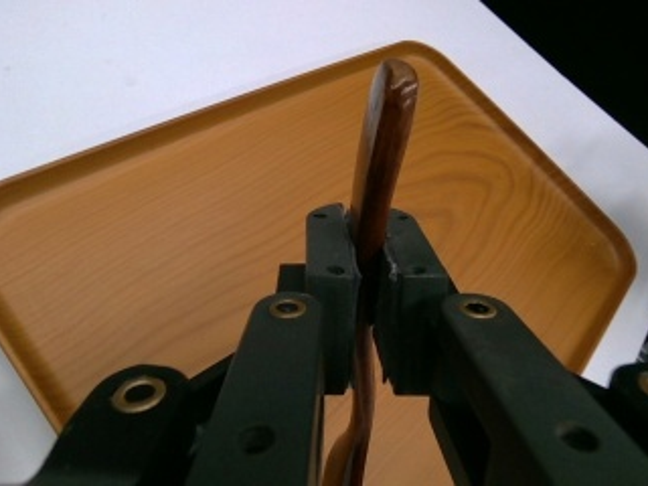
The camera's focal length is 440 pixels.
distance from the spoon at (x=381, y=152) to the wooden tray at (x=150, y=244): 17.3 cm
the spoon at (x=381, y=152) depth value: 8.0 cm
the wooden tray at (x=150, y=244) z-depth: 22.1 cm
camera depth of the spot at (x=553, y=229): 34.2 cm
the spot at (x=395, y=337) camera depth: 8.2 cm
